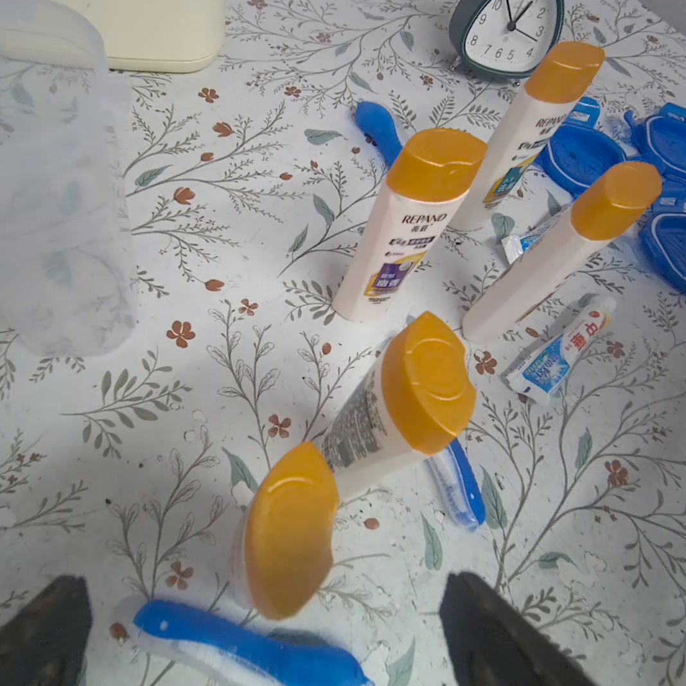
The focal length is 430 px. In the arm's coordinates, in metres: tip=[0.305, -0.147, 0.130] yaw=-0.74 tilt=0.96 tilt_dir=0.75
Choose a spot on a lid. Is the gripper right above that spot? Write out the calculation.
Lid: at (302, 571)
Going straight down, the gripper lands at: (248, 594)
Error right in the picture ≈ 0.011 m
Error up in the picture ≈ 0.006 m
Picture right, in the arm's axes = (cos(yaw), sin(yaw)) = (cos(-0.74), sin(-0.74)) = (0.738, -0.674)
Picture up, in the arm's axes = (-sin(yaw), cos(yaw)) = (0.674, 0.738)
Move = error right * picture right + error up * picture up = 0.011 * (0.738, -0.674) + 0.006 * (0.674, 0.738) = (0.012, -0.003) m
New position = tip + move = (0.305, -0.147) + (0.012, -0.003) = (0.317, -0.150) m
Length of the move = sqrt(0.012^2 + (-0.003)^2) = 0.012 m
Lined up (within 0.02 m)? 0.012 < 0.02, so yes
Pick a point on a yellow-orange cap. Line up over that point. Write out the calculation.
Yellow-orange cap: at (426, 386)
Going straight down, the gripper lands at: (248, 594)
Error right in the picture ≈ 0.046 m
Error up in the picture ≈ 0.053 m
Picture right, in the arm's axes = (cos(yaw), sin(yaw)) = (cos(-0.74), sin(-0.74)) = (0.738, -0.674)
Picture up, in the arm's axes = (-sin(yaw), cos(yaw)) = (0.674, 0.738)
Move = error right * picture right + error up * picture up = 0.046 * (0.738, -0.674) + 0.053 * (0.674, 0.738) = (0.070, 0.008) m
New position = tip + move = (0.305, -0.147) + (0.070, 0.008) = (0.375, -0.139) m
Length of the move = sqrt(0.070^2 + 0.008^2) = 0.070 m
Already lined up (within 0.02 m)? 0.070 >= 0.02, so no
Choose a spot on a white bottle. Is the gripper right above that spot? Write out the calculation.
White bottle: at (434, 169)
Going straight down, the gripper lands at: (248, 594)
Error right in the picture ≈ 0.067 m
Error up in the picture ≈ 0.146 m
Picture right, in the arm's axes = (cos(yaw), sin(yaw)) = (cos(-0.74), sin(-0.74)) = (0.738, -0.674)
Picture up, in the arm's axes = (-sin(yaw), cos(yaw)) = (0.674, 0.738)
Move = error right * picture right + error up * picture up = 0.067 * (0.738, -0.674) + 0.146 * (0.674, 0.738) = (0.148, 0.063) m
New position = tip + move = (0.305, -0.147) + (0.148, 0.063) = (0.453, -0.084) m
Length of the move = sqrt(0.148^2 + 0.063^2) = 0.161 m
Lined up (within 0.02 m)? 0.161 >= 0.02, so no
